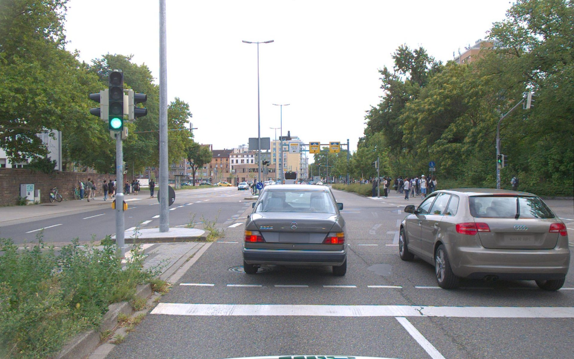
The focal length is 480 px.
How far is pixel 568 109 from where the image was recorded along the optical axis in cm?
3675

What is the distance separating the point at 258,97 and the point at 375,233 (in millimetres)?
26821

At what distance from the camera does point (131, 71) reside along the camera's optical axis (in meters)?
61.1

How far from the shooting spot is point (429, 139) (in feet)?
162

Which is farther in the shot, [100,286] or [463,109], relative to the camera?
[463,109]

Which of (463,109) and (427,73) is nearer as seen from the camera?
(463,109)

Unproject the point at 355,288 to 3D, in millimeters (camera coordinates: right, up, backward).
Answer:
(919, -1532, -6922)

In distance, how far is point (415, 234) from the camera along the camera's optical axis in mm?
8890

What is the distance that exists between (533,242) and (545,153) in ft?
111

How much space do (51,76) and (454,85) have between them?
33.1 meters

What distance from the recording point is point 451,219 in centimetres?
689

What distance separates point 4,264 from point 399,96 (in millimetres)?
61940

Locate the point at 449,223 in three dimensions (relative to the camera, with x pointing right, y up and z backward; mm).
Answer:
(2316, -660, -7101)

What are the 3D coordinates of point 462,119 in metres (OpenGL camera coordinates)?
(15.81, 5.07, -44.64)

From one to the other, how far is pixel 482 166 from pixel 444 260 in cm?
3475

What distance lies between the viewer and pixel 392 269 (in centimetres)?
865

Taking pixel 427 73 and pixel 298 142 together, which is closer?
pixel 427 73

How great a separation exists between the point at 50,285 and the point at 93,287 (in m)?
0.48

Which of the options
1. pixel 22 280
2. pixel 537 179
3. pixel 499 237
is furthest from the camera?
pixel 537 179

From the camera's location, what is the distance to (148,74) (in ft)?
221

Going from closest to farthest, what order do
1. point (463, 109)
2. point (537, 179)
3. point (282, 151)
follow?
point (537, 179)
point (463, 109)
point (282, 151)

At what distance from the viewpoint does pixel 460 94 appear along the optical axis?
1815 inches

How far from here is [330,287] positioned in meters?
6.91
